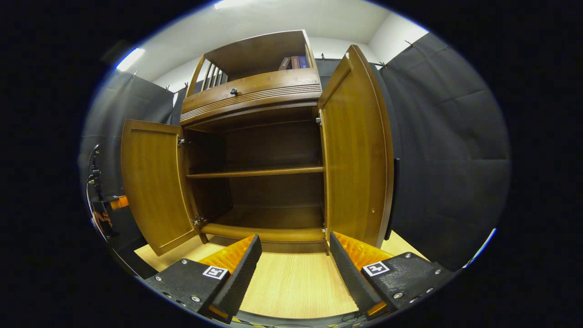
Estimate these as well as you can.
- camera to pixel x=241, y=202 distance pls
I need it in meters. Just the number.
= 0.898
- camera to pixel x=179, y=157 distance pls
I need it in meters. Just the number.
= 0.474
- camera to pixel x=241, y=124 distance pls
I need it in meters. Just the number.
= 0.643
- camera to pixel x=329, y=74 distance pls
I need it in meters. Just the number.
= 0.928
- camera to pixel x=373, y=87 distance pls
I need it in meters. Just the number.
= 0.125
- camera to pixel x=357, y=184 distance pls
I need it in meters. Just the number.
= 0.217
